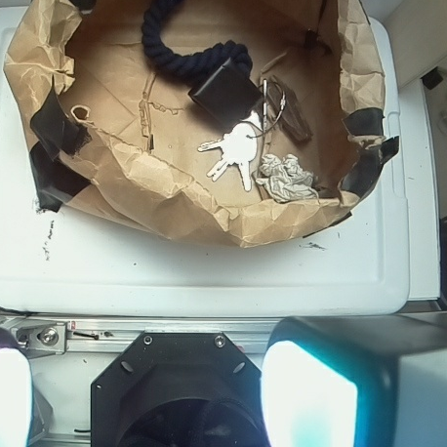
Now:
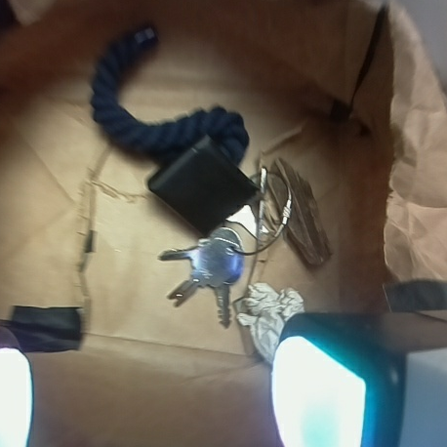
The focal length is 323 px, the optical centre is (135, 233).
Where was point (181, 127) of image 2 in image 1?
[208, 55]
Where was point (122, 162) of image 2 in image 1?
[165, 87]
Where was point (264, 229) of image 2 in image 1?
[267, 123]
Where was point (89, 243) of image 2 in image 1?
[151, 143]
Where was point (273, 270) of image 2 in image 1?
[275, 150]
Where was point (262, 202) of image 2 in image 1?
[265, 104]
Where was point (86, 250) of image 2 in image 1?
[149, 147]
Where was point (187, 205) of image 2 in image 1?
[219, 104]
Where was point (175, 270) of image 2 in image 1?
[210, 157]
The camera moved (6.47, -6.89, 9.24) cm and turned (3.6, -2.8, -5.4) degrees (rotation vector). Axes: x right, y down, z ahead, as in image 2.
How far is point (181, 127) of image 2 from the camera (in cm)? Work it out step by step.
Match in image 1: (208, 55)
Lens distortion: too large to triangulate
Depth by eye: about 18.8 cm
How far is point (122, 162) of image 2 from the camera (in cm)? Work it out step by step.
Match in image 1: (165, 87)
Lens distortion: small
With the camera's turn undone = (165, 87) rotated by (-3.6, 2.8, 5.4) degrees = (192, 114)
Disparity in x = 192 - 122 = 70 px
Pixels from centre = 192 - 135 = 57 px
Depth = (focal length * move right - pixels from centre * move ahead) / disparity = (323 * 6.47 - 57 * 9.24) / 70 = (2089.81 - 526.68) / 70 = 1563.13 / 70 = 22.3 cm
